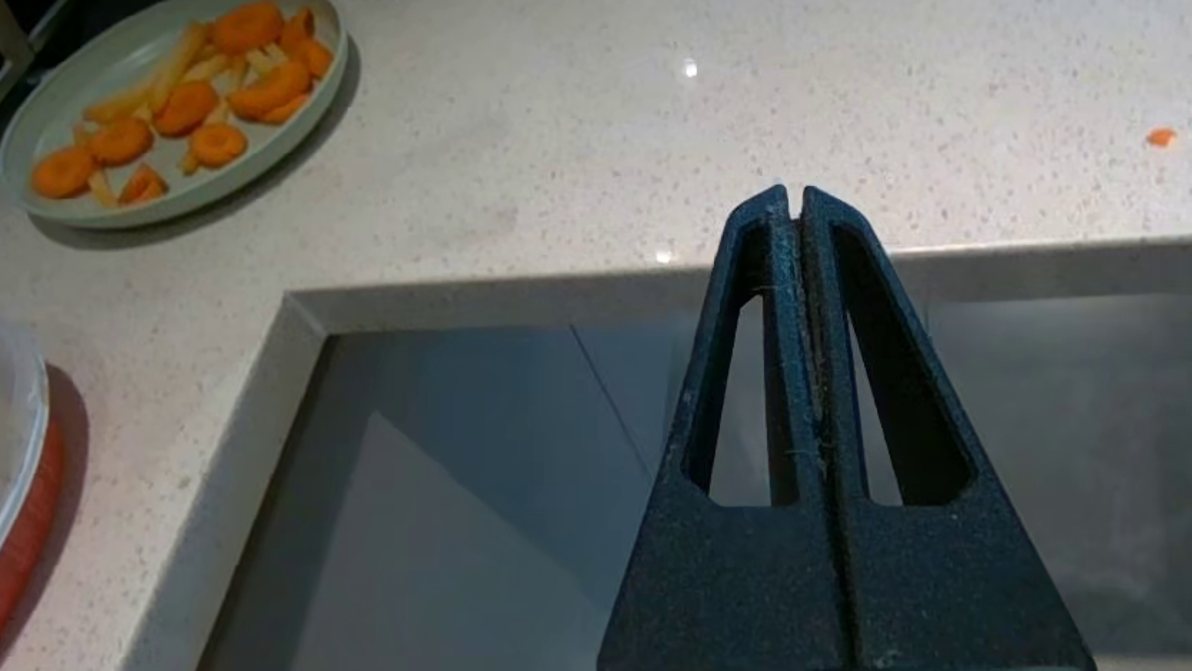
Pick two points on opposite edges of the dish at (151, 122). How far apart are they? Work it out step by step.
True size ≈ 19.3 cm
Endpoints: (22, 204), (336, 7)
Apparent size = √((336 - 22)² + (204 - 7)²) = 371 px
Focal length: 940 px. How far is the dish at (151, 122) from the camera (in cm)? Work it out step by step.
Depth = focal length × true size / apparent size = 940 × 19.3 / 371 = 48.9 cm
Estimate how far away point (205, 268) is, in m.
0.452
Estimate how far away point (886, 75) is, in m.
0.464
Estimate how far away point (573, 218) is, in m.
0.434
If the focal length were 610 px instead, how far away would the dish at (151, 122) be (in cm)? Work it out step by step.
Depth = focal length × true size / apparent size = 610 × 19.3 / 371 = 31.7 cm
